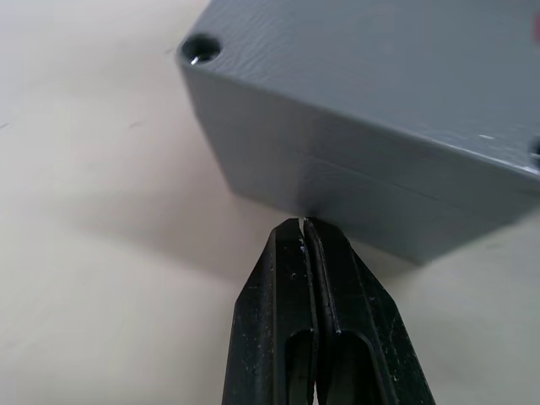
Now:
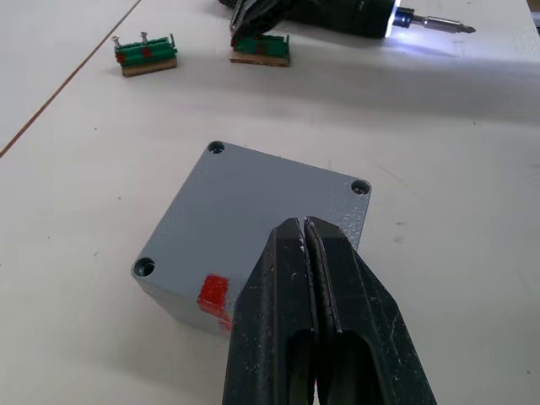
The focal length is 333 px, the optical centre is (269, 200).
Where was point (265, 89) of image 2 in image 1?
out of view
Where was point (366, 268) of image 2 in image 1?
on the gripper
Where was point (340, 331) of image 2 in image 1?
on the gripper
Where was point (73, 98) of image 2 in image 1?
out of view
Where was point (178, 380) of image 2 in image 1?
hidden
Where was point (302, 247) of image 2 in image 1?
on the gripper
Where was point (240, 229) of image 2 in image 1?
[419, 54]
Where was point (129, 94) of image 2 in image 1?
out of view
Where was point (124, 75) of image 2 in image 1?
out of view
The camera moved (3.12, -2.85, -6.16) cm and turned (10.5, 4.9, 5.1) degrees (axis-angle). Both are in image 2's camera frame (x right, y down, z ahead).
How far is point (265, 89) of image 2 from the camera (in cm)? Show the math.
Match in image 1: out of view, so can't triangulate
Depth by eye ≈ 25.9 cm
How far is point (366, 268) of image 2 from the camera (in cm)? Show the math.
Match in image 1: it moves with the camera, so can't triangulate
Depth by eye ≈ 7.0 cm
